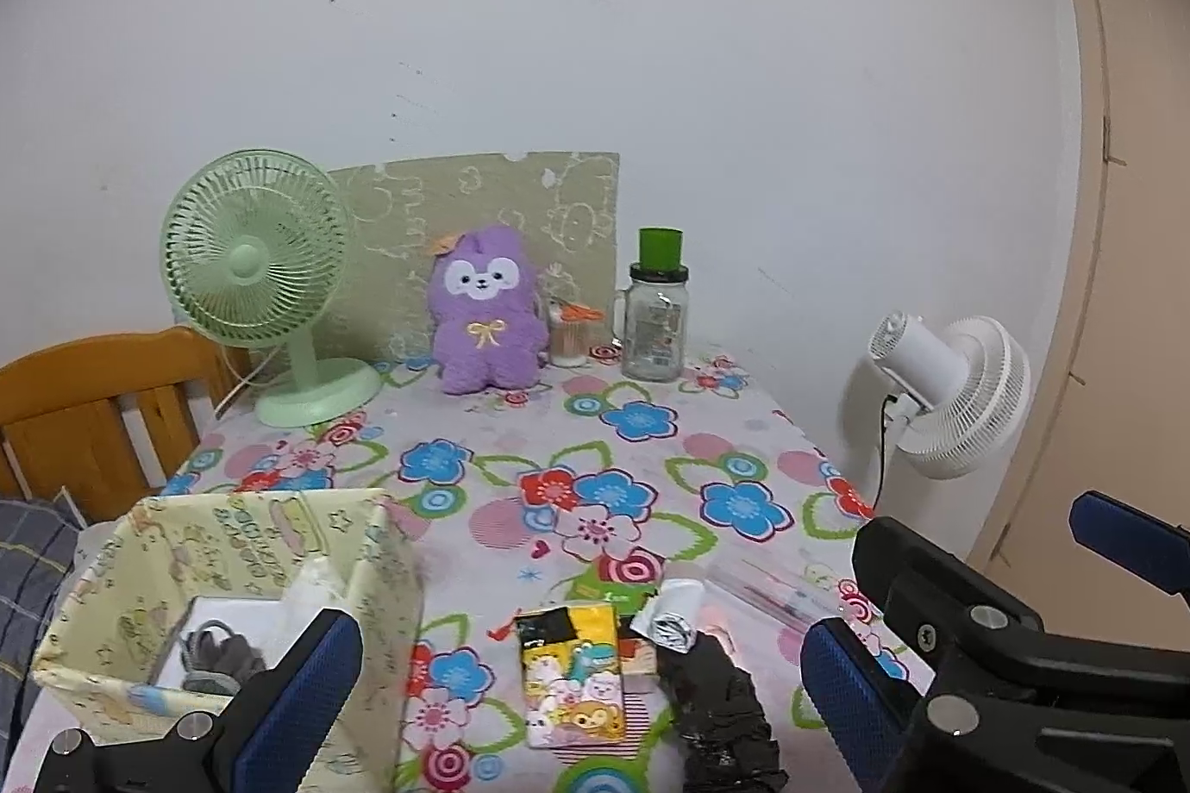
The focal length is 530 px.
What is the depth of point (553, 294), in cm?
72.3
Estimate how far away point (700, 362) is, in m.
0.711
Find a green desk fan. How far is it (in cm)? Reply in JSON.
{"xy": [253, 235], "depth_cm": 40.8}
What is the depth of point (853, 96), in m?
0.595
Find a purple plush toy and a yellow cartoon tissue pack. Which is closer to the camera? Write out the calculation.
Purple plush toy: pixel (488, 340), depth ≈ 60.1 cm
Yellow cartoon tissue pack: pixel (570, 659), depth ≈ 25.5 cm
Compare the depths: 25.5 < 60.1
Answer: yellow cartoon tissue pack
